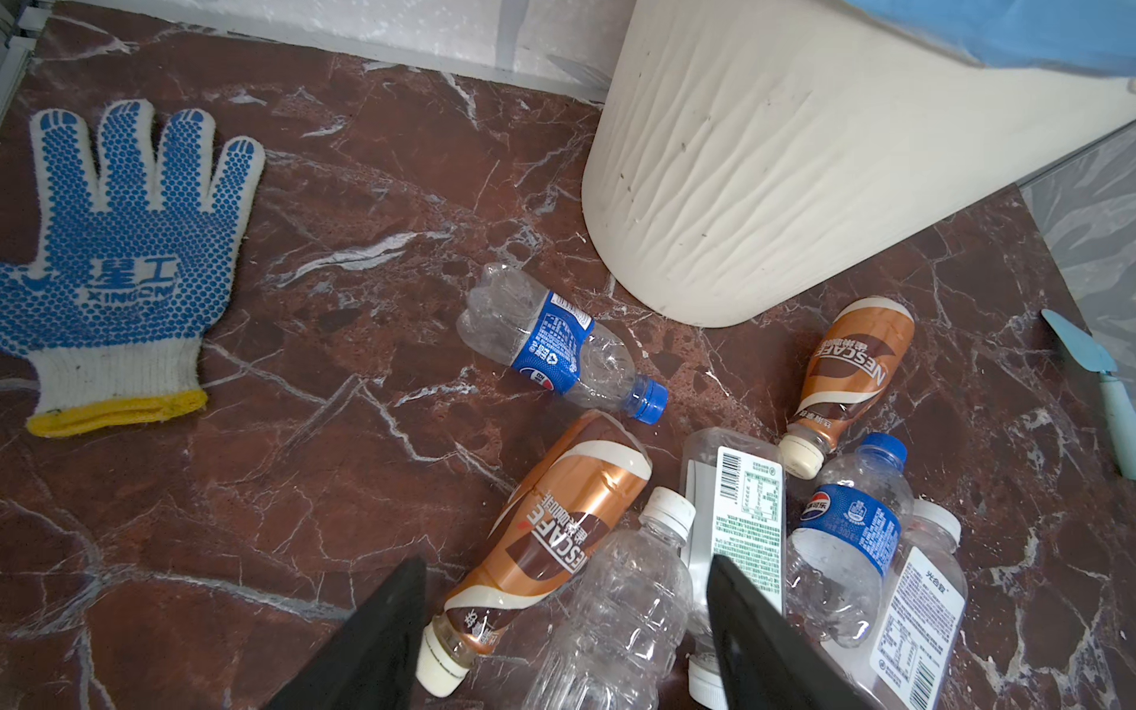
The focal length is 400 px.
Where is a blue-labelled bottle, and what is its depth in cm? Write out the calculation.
Position in the image: (518, 323)
Edge pixels: (469, 294), (666, 404)
Apparent size = √((666 - 469)² + (404 - 294)²) = 226 px
Actual size ≈ 15.5 cm
Distance = focal length × actual size / apparent size = 400 × 15.5 / 226 = 27.4 cm
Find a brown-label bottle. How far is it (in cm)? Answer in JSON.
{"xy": [858, 356], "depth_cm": 32.6}
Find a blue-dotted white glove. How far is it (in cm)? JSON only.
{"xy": [112, 306], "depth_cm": 24.0}
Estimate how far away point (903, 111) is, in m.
0.155
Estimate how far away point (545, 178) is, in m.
0.364
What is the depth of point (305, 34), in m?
0.351
